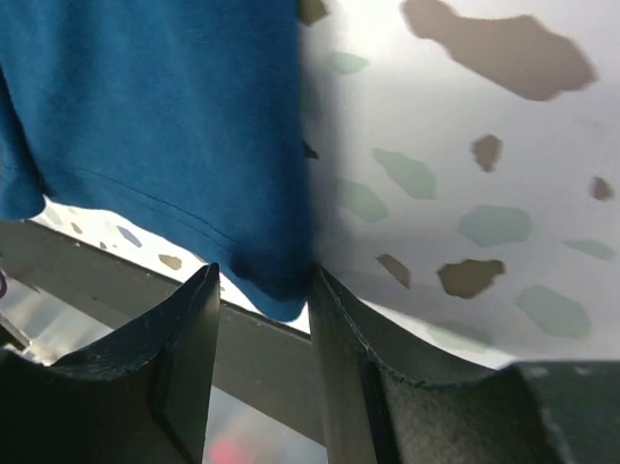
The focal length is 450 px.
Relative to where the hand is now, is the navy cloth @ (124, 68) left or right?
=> Left
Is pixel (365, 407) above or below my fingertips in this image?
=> Below
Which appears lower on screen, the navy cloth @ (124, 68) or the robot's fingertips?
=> The robot's fingertips
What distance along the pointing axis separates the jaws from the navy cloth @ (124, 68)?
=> 2.9cm
